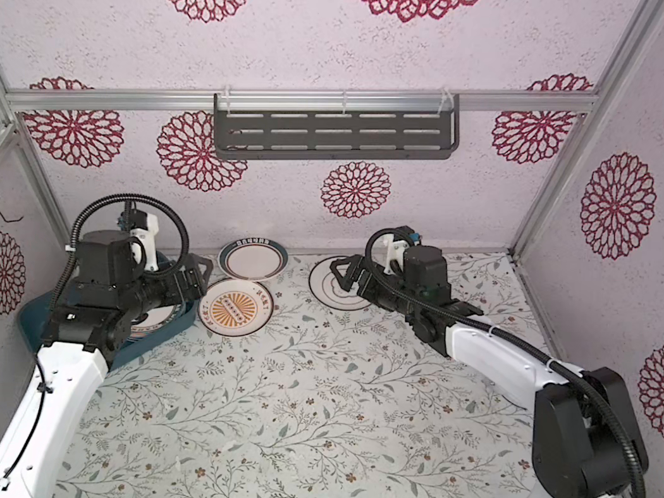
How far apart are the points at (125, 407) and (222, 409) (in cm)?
19.9
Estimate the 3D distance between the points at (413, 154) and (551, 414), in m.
0.624
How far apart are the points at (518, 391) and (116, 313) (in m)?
0.485
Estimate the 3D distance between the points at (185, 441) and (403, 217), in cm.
76.7
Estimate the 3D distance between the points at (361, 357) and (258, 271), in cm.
33.6
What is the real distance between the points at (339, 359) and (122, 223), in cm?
57.5
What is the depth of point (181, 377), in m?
1.007
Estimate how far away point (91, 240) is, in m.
0.572
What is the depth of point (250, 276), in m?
1.160
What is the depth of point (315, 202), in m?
1.184
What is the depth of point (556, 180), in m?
1.093
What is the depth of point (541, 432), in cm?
50.5
